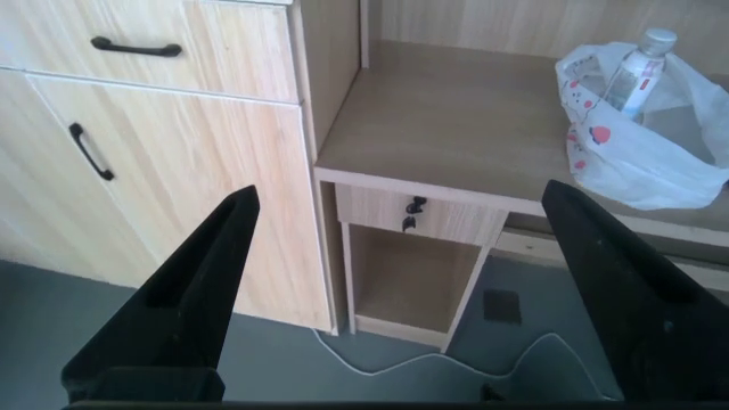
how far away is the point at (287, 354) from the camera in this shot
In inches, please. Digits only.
39.5
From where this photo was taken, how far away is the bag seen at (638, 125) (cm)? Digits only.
47.5
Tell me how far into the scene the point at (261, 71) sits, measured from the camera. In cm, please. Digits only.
45.5
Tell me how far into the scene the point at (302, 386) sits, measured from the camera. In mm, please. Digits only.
957
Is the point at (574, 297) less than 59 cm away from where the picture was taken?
no
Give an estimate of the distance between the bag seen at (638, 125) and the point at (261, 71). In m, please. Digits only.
0.480
